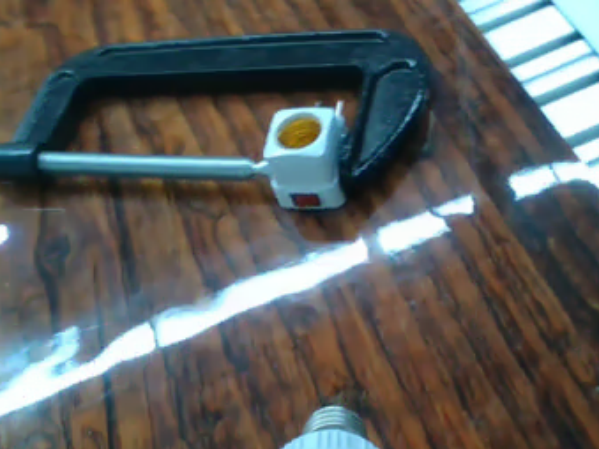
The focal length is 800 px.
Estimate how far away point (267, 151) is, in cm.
47.1
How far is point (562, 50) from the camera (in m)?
0.521
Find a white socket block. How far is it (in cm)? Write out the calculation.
Pixel: (301, 168)
Edges: (303, 109), (305, 208)
Span in pixels = √((305 - 303)² + (208 - 109)²) = 99 px
True span ≈ 5.9 cm
Depth = focal length × true span / span in pixels = 800 × 5.9 / 99 = 47.7 cm
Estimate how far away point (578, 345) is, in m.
0.408
